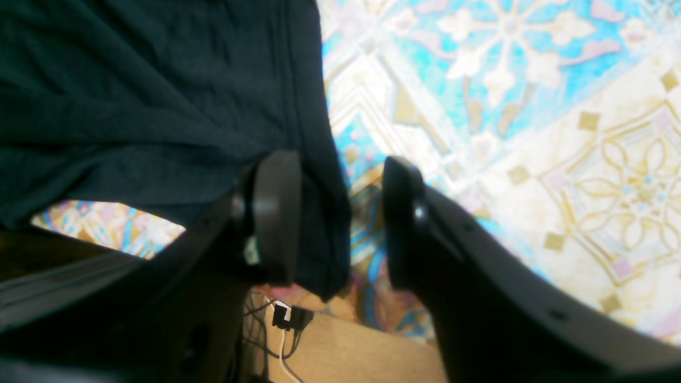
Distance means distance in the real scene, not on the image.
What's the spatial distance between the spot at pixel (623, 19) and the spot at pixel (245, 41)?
0.171 m
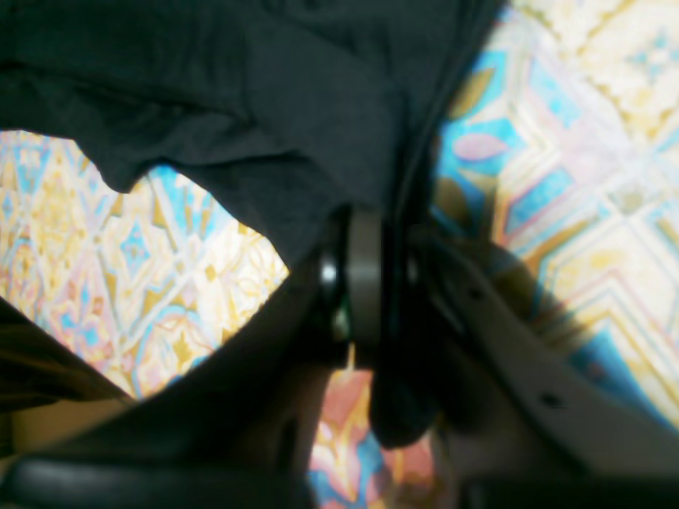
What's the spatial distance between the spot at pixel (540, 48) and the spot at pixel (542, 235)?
0.051 m
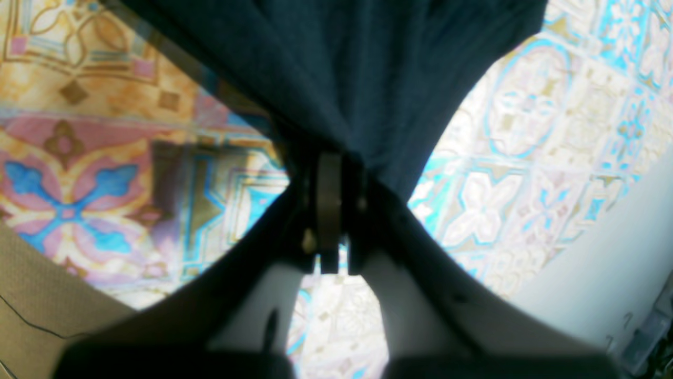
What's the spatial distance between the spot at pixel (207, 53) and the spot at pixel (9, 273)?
0.131 m
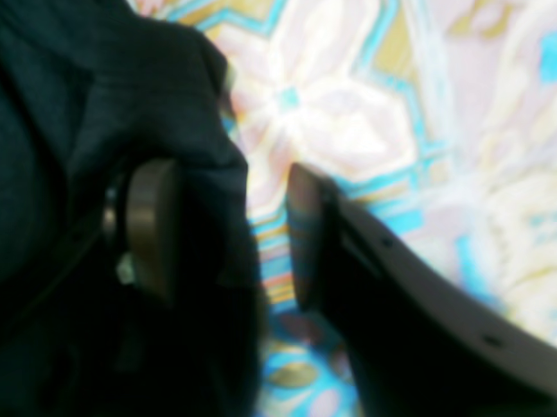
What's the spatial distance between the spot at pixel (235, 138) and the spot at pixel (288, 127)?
0.018 m
